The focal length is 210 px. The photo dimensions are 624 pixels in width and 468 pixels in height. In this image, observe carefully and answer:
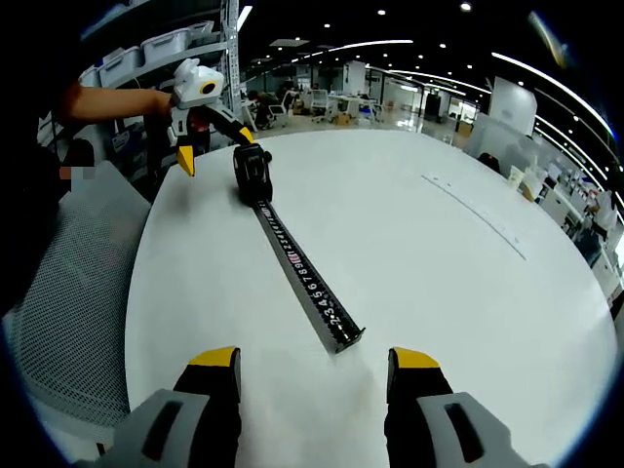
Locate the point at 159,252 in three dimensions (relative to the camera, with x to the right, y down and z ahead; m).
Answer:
(-0.213, 0.005, 0.224)

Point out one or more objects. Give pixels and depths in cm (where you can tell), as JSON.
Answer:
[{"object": "white power strip", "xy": [472, 205], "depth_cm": 33.9}, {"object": "black tape measure", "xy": [253, 162], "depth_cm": 26.4}, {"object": "mesh chair", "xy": [68, 292]}]

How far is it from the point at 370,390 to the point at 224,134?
393 millimetres

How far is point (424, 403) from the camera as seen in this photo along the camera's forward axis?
5.2 cm

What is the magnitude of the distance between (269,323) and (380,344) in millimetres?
97

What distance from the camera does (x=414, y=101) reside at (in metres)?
3.97

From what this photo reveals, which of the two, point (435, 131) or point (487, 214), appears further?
point (435, 131)

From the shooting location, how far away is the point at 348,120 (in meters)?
3.72

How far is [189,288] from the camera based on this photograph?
7.39 inches

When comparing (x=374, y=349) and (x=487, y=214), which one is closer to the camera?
(x=374, y=349)

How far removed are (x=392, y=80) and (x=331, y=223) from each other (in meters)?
5.91

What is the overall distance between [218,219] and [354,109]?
15.540ft

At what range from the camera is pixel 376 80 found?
3903mm

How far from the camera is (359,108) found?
12.926 feet

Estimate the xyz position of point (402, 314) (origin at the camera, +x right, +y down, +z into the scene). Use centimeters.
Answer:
(8.1, 6.2, 17.5)

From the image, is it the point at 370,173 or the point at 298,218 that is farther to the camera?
the point at 370,173

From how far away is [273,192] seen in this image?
1.065ft

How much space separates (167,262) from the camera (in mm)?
212
